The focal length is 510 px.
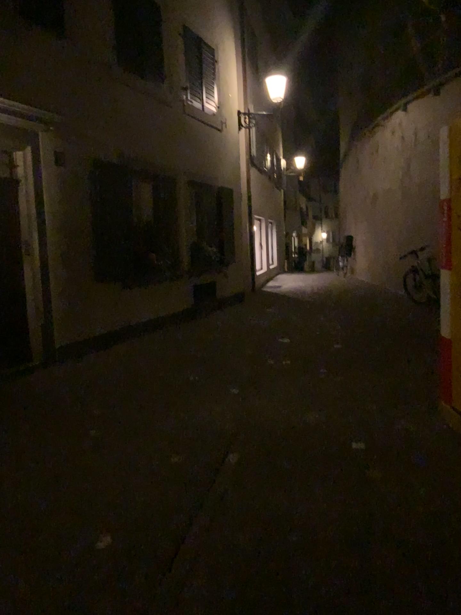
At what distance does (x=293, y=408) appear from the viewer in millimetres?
4426

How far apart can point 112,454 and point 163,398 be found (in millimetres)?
1196

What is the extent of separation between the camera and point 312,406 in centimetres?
443

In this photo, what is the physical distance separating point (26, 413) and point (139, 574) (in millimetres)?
2485

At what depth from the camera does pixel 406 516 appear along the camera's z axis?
105 inches

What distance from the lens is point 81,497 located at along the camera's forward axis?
117 inches

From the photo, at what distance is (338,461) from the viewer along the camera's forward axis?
3.38 meters

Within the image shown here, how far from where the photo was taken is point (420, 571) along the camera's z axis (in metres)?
2.21

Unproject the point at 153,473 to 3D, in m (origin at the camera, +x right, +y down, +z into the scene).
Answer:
(-0.49, 1.11, 3.29)

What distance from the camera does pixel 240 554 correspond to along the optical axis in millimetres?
2438

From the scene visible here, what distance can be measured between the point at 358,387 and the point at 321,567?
262cm

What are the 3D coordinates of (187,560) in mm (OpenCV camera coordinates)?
(-200, 1228, 2424)

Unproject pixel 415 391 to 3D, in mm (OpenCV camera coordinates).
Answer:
(1633, 797, 4488)

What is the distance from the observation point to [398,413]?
13.5 ft

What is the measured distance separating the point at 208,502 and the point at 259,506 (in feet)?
0.97

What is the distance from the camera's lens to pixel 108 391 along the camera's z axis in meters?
4.89
